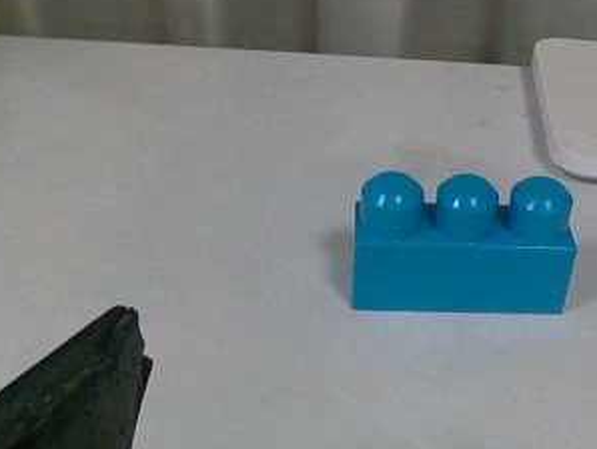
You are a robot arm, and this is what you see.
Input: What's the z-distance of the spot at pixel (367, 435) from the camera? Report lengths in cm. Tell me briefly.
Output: In camera coordinates, the spot at pixel (367, 435) has a depth of 30.3 cm.
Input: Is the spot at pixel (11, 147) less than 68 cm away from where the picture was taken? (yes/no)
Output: yes
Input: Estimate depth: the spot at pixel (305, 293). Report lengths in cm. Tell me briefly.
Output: Looking through the camera, the spot at pixel (305, 293) is about 37.0 cm away.
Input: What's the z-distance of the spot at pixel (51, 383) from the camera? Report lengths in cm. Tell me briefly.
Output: From the lens, the spot at pixel (51, 383) is about 8.5 cm away.
